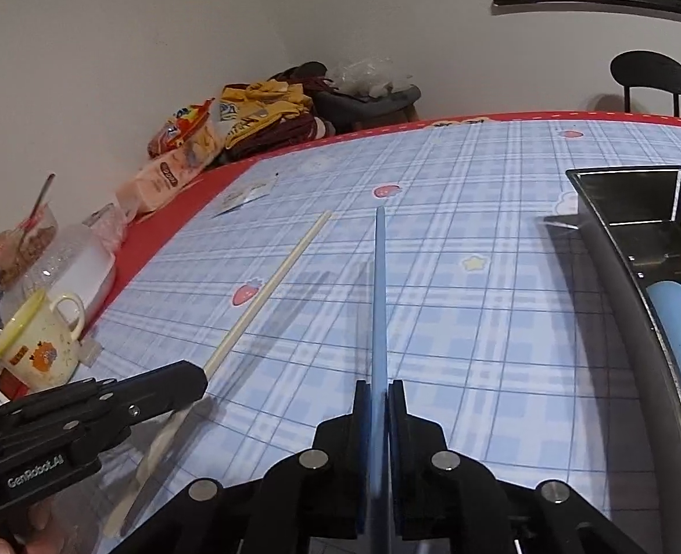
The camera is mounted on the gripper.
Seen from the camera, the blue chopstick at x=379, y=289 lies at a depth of 6 inches.
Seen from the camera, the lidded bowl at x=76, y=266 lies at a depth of 14 inches.
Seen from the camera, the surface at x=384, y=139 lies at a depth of 18 inches.
